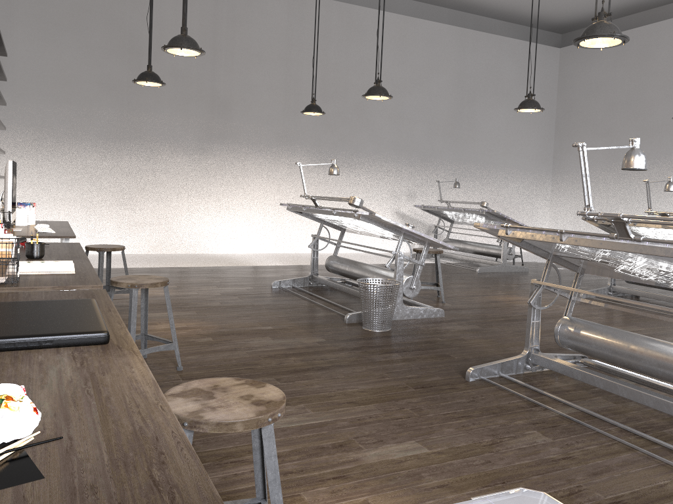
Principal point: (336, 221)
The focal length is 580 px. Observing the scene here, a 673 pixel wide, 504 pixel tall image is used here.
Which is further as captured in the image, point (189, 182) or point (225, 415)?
point (189, 182)

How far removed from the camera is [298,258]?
9.13 meters

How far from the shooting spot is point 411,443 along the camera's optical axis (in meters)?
2.47

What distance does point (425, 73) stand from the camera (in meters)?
10.9

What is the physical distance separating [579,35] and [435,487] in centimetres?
1273

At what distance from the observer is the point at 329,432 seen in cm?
256

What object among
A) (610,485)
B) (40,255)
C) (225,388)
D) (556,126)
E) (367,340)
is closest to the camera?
(225,388)

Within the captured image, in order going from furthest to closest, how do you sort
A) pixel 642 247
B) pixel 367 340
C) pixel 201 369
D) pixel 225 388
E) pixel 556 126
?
pixel 556 126 → pixel 367 340 → pixel 201 369 → pixel 642 247 → pixel 225 388

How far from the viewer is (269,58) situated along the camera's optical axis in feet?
31.3

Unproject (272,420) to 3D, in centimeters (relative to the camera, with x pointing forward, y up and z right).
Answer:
(140, -48, -15)

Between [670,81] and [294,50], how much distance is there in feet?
21.6

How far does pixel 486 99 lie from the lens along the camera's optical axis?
1159 cm

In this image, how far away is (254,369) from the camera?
339 cm

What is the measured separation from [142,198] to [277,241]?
230cm

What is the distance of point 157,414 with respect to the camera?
0.98m

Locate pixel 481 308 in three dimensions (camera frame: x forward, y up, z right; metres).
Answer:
(5.66, -0.84, 1.41)

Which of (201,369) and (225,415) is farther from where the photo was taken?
(201,369)

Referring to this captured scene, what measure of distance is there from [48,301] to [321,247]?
848 centimetres

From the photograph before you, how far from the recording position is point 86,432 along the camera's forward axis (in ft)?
2.96

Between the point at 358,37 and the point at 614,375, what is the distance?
8031 mm

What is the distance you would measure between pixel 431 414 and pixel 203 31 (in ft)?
25.4

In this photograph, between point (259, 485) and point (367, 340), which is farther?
point (367, 340)

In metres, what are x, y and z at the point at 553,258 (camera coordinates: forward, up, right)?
(3.51, -0.23, 1.31)
